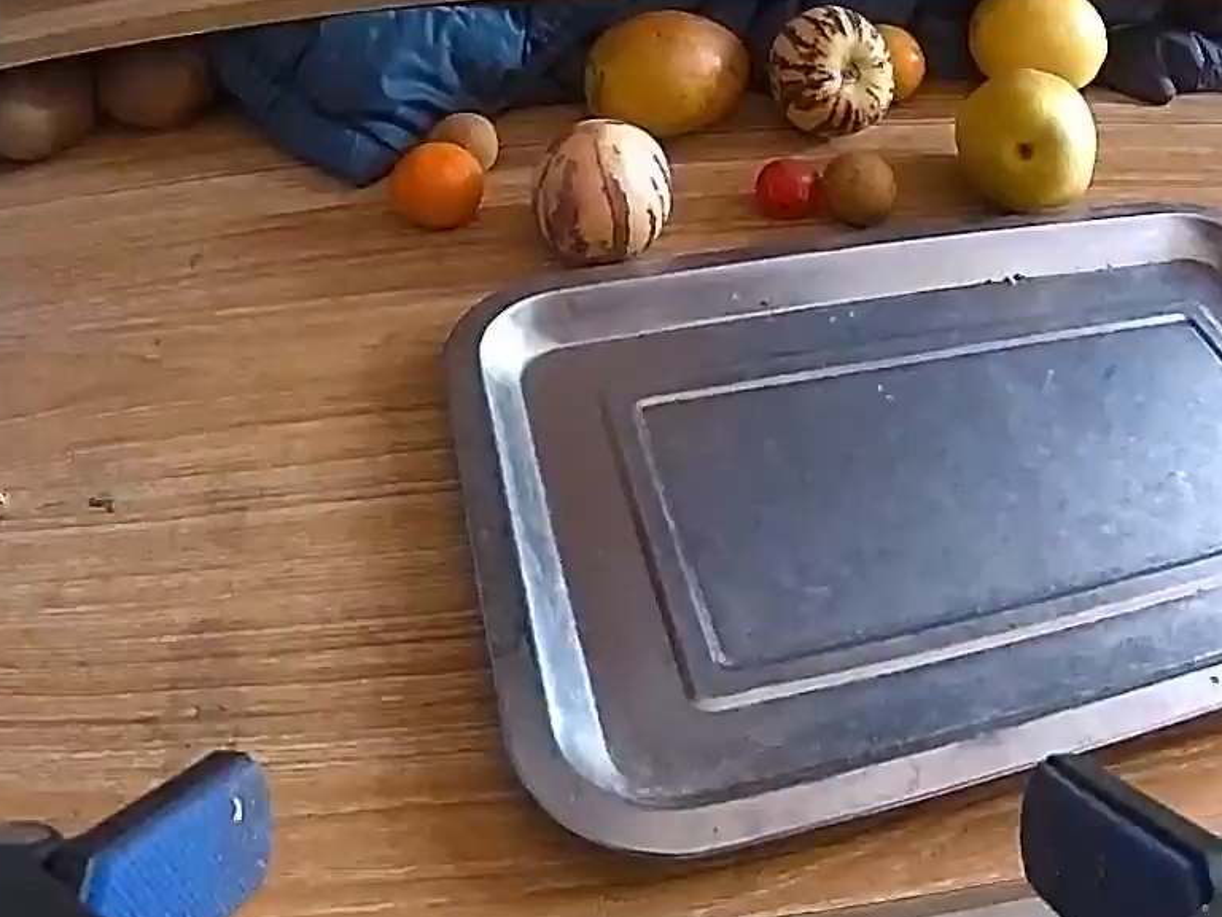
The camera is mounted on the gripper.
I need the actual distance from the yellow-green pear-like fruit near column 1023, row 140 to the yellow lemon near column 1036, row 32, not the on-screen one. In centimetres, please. 10.8cm.
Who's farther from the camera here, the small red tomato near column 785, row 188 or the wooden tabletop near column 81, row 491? The small red tomato.
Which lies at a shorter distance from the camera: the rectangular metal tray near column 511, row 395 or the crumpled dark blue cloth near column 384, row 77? The rectangular metal tray.
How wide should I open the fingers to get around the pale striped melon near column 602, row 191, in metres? 0.046m.
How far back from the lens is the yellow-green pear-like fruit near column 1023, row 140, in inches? 15.5in.
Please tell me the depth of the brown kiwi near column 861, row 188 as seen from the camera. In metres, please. 0.410m.
